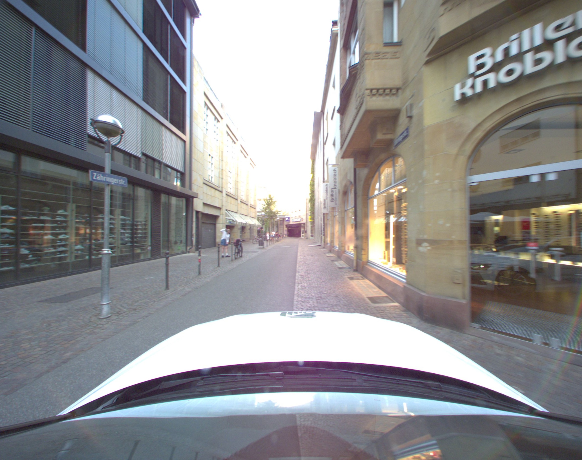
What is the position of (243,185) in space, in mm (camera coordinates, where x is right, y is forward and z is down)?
(-7247, 30710, -5991)

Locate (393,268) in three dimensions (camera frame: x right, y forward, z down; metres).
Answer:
(2.44, 5.42, 0.98)

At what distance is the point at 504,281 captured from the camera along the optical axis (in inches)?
274

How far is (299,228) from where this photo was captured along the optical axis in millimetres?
57227

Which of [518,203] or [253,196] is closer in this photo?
[518,203]

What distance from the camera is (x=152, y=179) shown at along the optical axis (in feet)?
34.5

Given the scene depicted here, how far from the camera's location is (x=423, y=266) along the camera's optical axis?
3.63m

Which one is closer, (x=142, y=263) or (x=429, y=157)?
(x=429, y=157)

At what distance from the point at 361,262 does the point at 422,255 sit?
380 cm

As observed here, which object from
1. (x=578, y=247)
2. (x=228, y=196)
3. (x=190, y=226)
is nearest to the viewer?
(x=578, y=247)

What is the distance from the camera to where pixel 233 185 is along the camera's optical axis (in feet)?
85.5

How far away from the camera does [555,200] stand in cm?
678

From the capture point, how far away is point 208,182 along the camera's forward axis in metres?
18.9

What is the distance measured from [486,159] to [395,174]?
1987 mm

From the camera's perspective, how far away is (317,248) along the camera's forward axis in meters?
18.0

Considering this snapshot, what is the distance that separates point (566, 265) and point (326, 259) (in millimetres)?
9043

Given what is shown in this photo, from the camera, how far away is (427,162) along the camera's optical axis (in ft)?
11.7

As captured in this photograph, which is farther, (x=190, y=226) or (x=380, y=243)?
(x=190, y=226)

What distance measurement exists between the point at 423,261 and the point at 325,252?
455 inches

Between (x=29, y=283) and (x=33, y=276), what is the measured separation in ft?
1.19

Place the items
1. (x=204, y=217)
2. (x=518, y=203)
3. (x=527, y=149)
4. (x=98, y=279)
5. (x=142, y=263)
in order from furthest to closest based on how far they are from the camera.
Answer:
(x=204, y=217)
(x=142, y=263)
(x=518, y=203)
(x=98, y=279)
(x=527, y=149)

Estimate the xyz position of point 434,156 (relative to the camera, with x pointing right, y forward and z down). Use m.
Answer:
(2.24, 3.51, -1.15)

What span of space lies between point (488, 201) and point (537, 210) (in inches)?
175
